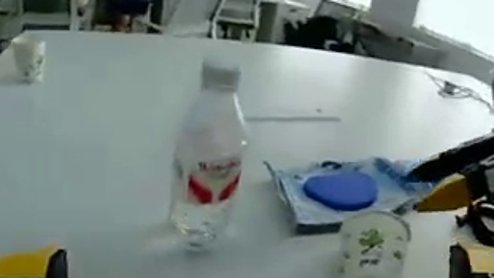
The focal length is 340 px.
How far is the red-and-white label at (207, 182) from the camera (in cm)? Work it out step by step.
True span ≈ 4.6 cm
Edges: (184, 186), (239, 178)
Apparent span = √((239 - 184)² + (186 - 178)²) = 56 px
Distance = focal length × true span / apparent span = 340 × 4.6 / 56 = 27.9 cm
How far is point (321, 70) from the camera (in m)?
1.018
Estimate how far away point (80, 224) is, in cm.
29.0
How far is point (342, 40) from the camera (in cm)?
296.7
